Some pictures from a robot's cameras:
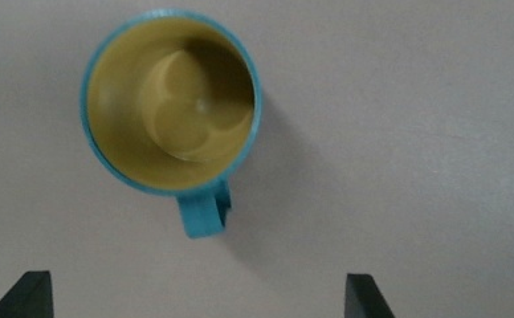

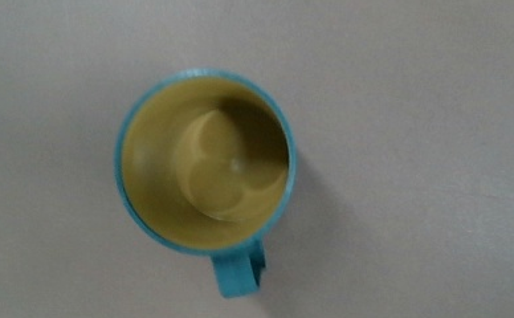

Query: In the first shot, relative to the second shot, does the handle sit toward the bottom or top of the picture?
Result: top
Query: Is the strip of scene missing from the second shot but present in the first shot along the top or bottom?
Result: bottom
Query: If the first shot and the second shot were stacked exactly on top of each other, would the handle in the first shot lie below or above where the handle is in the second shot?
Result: above
